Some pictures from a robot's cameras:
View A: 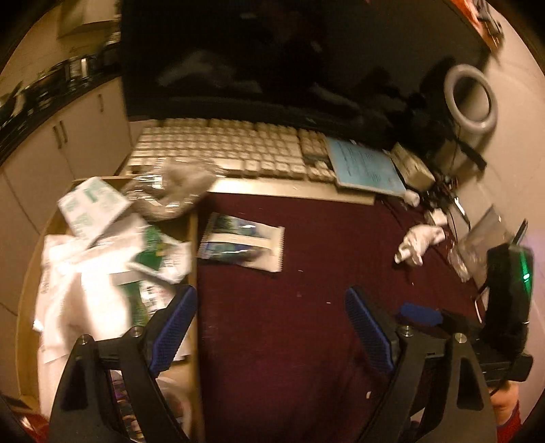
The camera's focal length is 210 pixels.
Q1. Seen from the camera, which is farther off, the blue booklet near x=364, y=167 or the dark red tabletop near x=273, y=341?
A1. That's the blue booklet.

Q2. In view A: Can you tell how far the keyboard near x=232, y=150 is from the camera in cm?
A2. I'd say 31.3 centimetres.

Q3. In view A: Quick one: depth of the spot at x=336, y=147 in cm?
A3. The camera is 36.1 centimetres from the spot at x=336, y=147.

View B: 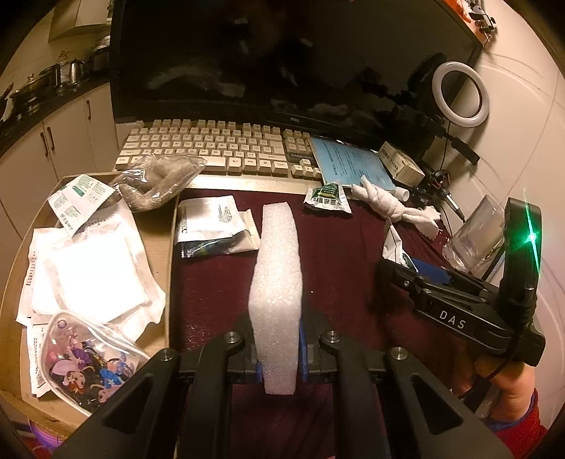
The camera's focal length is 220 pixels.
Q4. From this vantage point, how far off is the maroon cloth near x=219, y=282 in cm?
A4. About 20.7 centimetres from the camera.

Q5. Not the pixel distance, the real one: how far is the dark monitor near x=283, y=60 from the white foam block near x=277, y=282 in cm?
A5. Around 37.7 centimetres.

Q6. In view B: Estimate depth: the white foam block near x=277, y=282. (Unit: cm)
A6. I'd estimate 6.3 centimetres.

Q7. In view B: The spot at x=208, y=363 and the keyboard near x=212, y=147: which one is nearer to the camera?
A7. The spot at x=208, y=363, I think.

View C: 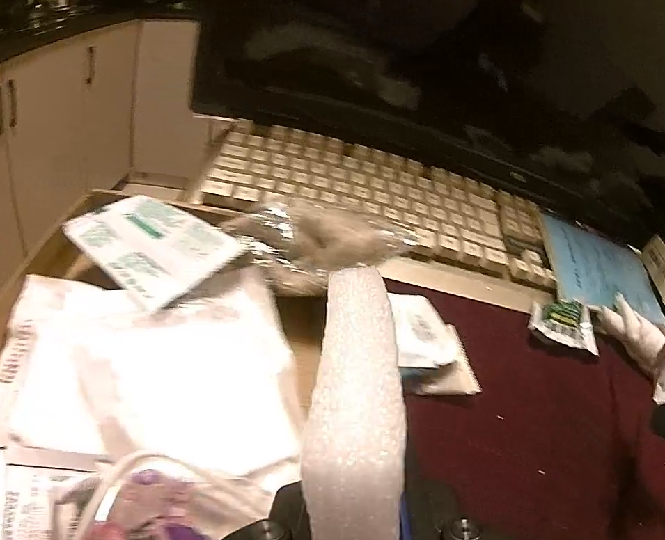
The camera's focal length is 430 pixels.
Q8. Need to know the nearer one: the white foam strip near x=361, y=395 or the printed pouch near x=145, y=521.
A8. Pretty sure it's the white foam strip.

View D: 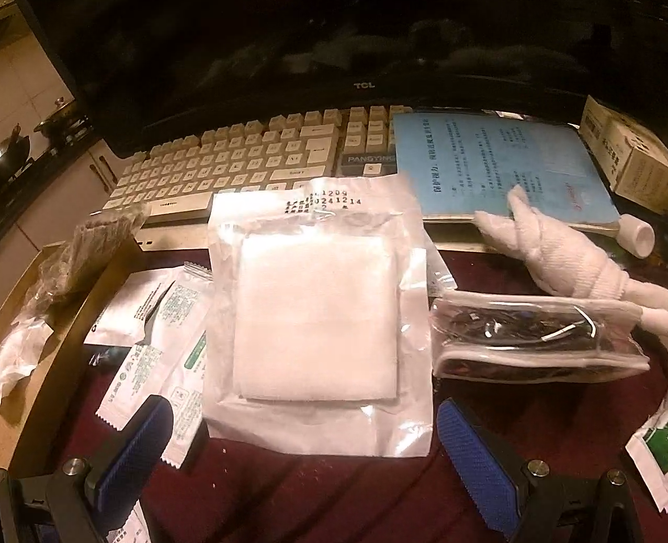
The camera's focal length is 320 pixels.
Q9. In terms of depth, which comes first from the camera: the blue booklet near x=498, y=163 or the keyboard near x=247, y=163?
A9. The blue booklet is the nearer one.

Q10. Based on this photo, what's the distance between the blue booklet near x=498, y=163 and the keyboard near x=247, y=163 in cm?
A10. approx 21.7 centimetres

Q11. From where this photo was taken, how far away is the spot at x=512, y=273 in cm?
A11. Close to 18.6 centimetres.

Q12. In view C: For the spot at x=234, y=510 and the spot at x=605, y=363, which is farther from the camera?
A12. The spot at x=605, y=363 is further away.

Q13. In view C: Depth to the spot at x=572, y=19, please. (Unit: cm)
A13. Estimated at 31.4 centimetres.

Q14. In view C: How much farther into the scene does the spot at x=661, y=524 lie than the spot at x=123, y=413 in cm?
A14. The spot at x=661, y=524 is farther by 4.2 centimetres.

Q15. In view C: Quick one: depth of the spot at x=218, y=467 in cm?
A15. Roughly 16.1 centimetres.

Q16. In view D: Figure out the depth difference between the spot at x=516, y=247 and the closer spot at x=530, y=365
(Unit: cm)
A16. Close to 7.9 centimetres.

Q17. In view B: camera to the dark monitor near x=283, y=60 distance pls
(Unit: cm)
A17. 27.7 centimetres from the camera.

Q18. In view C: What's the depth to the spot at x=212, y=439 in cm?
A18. I'd estimate 16.9 centimetres.

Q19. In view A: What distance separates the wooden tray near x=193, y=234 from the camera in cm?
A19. 19.7 centimetres from the camera.

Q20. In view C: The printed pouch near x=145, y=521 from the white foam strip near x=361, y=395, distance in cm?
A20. Straight line: 11.3 centimetres.

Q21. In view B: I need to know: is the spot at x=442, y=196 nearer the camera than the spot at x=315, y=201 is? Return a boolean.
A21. False

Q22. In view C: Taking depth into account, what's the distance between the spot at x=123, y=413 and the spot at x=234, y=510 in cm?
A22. About 6.8 centimetres.

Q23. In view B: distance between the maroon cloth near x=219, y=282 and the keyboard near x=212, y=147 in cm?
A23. I get 22.4 centimetres.

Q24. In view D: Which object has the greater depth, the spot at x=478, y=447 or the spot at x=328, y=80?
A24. That would be the spot at x=328, y=80.

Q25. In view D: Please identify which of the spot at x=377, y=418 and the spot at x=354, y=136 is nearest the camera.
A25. The spot at x=377, y=418 is closer to the camera.

